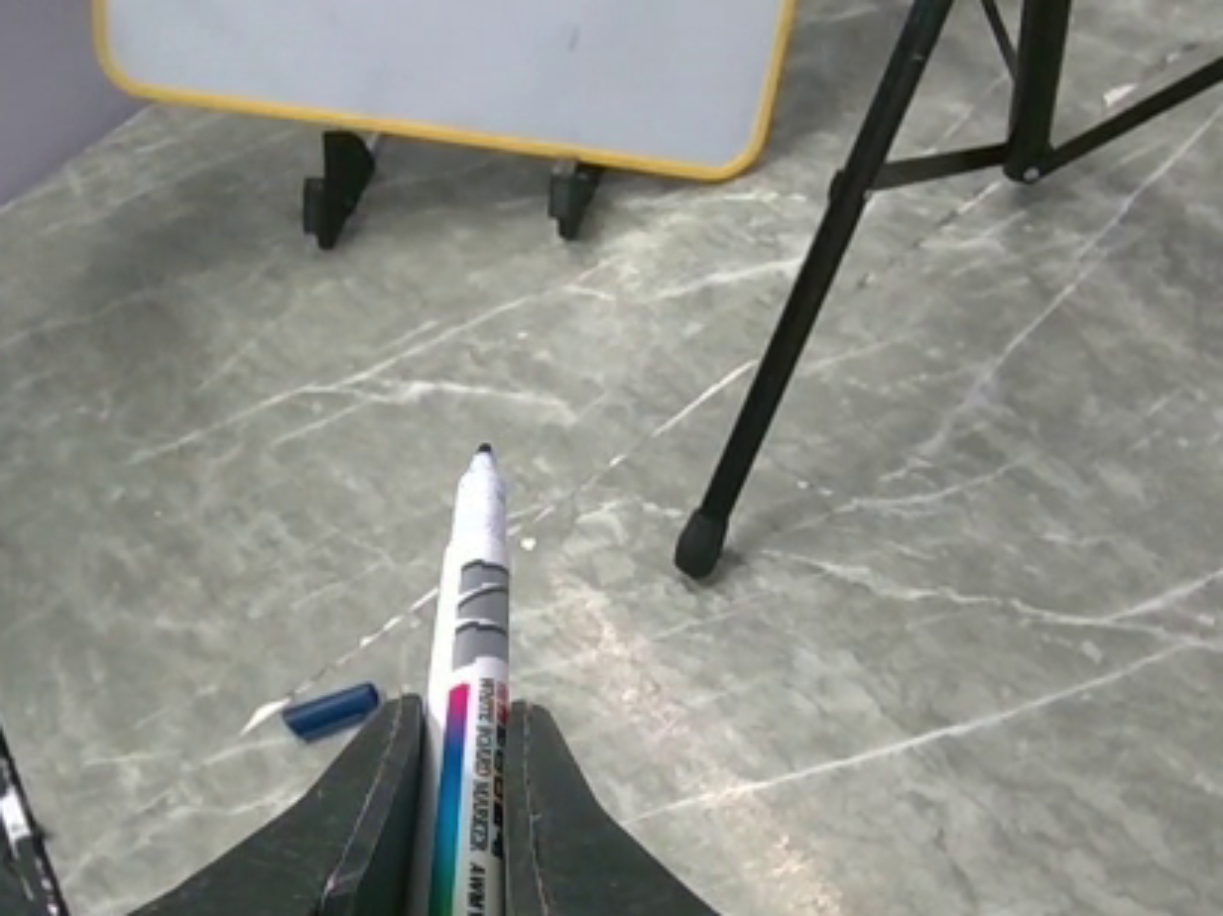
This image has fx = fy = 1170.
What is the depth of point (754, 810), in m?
0.431
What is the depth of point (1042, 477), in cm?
46.4
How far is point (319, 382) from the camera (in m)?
0.621
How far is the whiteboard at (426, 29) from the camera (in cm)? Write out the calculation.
Real size ≈ 35.2 cm
Opposite edges: (96, 29), (787, 29)
Apparent size = 787 - 96 = 691 px
Distance from the camera = focal length * real size / apparent size = 1170 * 35.2 / 691 = 59.6 cm
